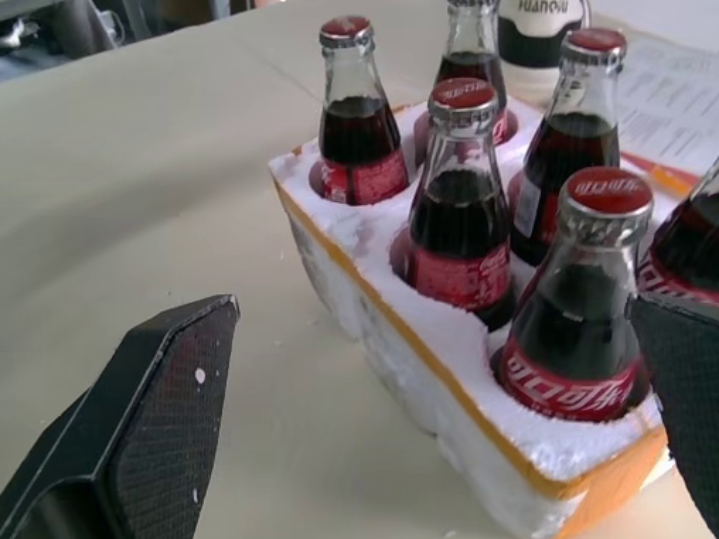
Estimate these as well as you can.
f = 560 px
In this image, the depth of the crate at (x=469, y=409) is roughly 8.5 inches.
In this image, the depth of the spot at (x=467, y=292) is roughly 10.0 inches.
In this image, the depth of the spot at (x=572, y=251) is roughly 6.9 inches.
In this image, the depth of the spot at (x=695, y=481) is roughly 3.2 inches.
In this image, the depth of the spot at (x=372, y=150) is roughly 11.9 inches.
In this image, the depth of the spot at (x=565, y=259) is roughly 7.1 inches.
